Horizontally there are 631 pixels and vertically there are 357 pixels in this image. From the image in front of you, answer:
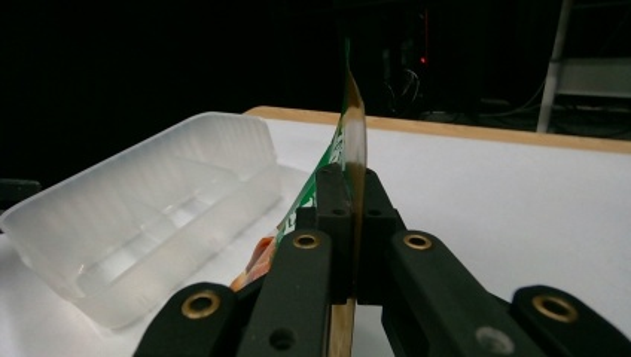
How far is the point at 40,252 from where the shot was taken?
0.297m

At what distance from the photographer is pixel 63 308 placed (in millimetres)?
304

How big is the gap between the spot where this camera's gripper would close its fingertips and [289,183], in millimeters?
296

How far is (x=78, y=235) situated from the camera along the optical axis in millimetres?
331

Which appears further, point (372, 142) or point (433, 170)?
point (372, 142)

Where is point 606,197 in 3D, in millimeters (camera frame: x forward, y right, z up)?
(281, 256, -17)

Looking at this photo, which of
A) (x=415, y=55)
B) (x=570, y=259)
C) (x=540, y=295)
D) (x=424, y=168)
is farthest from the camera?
(x=415, y=55)

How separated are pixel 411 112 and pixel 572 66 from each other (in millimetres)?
783

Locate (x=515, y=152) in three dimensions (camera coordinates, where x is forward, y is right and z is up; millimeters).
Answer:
(364, 227, 29)

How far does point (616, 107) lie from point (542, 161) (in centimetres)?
157.8

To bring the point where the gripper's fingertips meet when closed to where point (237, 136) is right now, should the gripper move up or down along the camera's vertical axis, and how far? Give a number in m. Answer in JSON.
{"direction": "up", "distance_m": 0.058}

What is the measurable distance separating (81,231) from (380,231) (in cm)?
36.4

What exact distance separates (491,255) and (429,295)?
0.236 m

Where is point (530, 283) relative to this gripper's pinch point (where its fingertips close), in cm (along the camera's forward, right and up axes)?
(11.6, 14.5, -6.8)

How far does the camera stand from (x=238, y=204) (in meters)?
0.328

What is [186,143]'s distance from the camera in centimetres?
40.7

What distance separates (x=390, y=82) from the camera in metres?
1.779

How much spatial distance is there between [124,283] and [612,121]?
6.429 feet

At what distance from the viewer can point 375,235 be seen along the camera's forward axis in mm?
80

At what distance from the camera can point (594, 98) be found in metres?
1.424

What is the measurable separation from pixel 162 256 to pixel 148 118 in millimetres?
1107

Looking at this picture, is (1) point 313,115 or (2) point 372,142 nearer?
(2) point 372,142

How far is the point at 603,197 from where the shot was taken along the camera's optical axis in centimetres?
28.2

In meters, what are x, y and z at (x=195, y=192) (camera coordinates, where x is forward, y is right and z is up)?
(0.418, -0.154, -0.019)

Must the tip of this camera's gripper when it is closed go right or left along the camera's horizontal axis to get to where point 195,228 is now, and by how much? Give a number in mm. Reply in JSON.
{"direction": "left", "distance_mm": 117}

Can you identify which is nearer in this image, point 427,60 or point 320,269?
point 320,269

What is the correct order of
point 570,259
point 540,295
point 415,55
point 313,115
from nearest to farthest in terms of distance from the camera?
point 540,295 < point 570,259 < point 313,115 < point 415,55
